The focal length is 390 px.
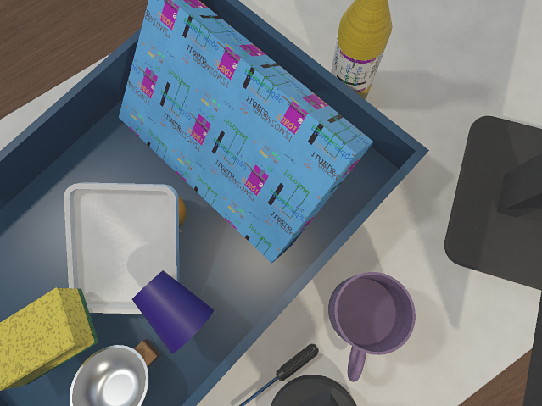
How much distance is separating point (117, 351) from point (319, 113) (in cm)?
36.8

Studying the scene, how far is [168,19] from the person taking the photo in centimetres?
44.6

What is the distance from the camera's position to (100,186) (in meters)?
0.469

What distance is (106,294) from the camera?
19.72 inches

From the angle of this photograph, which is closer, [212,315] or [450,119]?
[212,315]

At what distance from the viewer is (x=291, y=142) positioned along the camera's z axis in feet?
1.366

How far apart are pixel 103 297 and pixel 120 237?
3.24 inches

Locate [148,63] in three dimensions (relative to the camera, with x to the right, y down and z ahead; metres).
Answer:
(-0.151, -0.173, 0.486)

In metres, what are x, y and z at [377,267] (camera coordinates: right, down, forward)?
(0.142, 0.086, 0.523)

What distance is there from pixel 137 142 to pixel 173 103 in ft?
0.406

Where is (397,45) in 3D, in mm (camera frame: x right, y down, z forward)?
(193, -241, 602)

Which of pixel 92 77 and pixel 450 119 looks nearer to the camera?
pixel 92 77

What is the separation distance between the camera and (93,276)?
1.632ft

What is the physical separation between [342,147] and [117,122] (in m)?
0.368

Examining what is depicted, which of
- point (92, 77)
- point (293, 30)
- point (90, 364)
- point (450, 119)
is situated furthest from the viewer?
point (293, 30)

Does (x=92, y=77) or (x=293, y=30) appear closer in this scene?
(x=92, y=77)

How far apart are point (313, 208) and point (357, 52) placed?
19.0 centimetres

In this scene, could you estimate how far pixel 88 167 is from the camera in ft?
1.884

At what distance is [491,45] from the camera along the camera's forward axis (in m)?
0.595

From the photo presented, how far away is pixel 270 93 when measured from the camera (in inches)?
16.10

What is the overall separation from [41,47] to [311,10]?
1.194m

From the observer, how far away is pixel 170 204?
472 millimetres

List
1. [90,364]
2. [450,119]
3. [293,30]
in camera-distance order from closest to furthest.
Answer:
[90,364]
[450,119]
[293,30]
